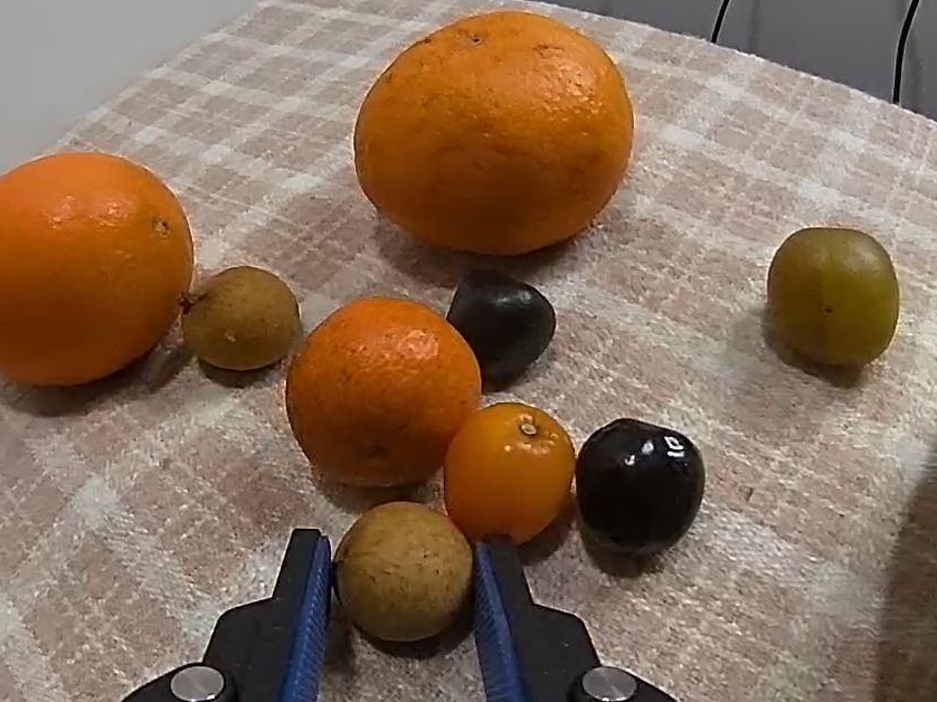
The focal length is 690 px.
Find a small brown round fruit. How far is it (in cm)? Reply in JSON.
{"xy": [403, 563], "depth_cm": 11.0}
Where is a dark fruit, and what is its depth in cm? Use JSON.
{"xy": [640, 477], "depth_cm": 11.4}
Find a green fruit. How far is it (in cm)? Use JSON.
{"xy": [832, 281], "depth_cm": 12.5}
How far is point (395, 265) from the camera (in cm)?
19.0
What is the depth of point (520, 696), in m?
0.078
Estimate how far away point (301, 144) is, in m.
0.239
